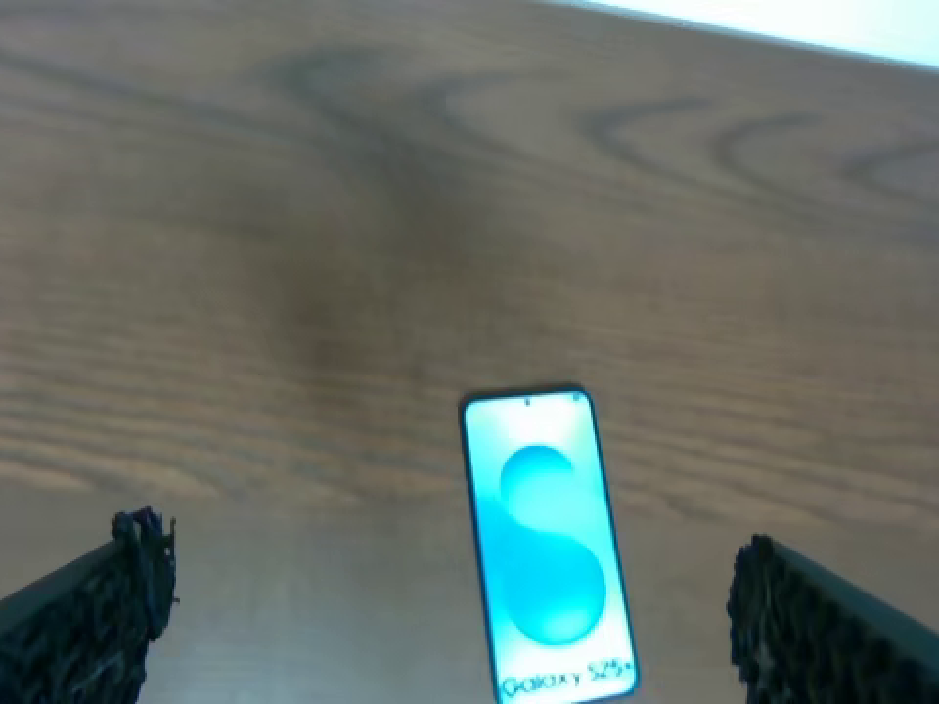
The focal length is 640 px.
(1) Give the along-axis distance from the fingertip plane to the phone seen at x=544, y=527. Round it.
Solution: 7 inches
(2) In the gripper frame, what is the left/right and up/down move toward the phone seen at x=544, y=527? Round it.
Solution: right: 2 inches, down: 6 inches
